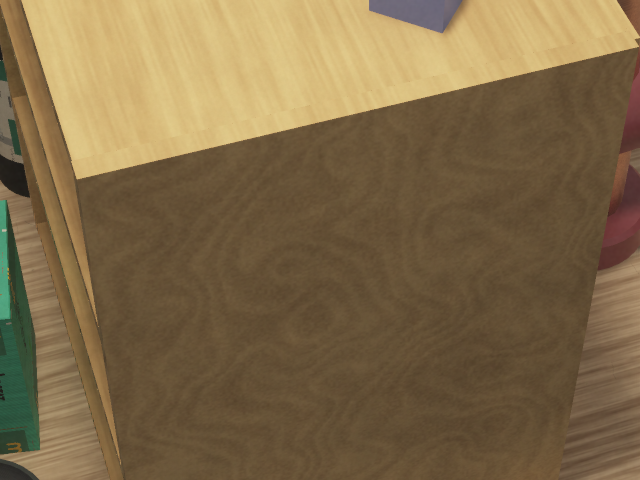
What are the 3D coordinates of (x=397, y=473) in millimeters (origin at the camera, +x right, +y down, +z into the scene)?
(49, 149, 1124)

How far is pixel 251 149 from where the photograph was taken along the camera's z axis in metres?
0.853

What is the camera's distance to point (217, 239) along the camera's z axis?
895mm

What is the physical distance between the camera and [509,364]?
3.509 ft

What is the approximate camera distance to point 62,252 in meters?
1.158

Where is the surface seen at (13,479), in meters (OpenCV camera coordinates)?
(-0.209, 0.163, 1.202)

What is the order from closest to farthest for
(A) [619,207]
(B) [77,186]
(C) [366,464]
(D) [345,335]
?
(B) [77,186] → (D) [345,335] → (C) [366,464] → (A) [619,207]

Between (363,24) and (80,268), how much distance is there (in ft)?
0.697

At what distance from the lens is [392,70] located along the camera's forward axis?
0.877m

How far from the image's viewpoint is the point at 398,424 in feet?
3.545

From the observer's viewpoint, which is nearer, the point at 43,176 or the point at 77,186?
the point at 77,186

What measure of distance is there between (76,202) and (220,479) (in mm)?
193

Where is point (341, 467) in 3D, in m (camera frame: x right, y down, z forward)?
(0.013, 0.142, 1.097)

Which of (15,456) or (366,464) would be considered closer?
(366,464)

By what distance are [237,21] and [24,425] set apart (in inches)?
16.70

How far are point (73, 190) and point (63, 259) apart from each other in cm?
15.3

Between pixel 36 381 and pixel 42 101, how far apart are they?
0.928 ft

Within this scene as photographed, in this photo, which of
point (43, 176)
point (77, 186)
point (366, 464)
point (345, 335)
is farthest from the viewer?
point (43, 176)

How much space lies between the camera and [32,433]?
1220 millimetres

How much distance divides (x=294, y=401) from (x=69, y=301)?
1.088ft

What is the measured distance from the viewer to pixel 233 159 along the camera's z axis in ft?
2.802

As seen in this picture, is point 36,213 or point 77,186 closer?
point 77,186

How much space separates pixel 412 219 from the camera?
93.3 centimetres
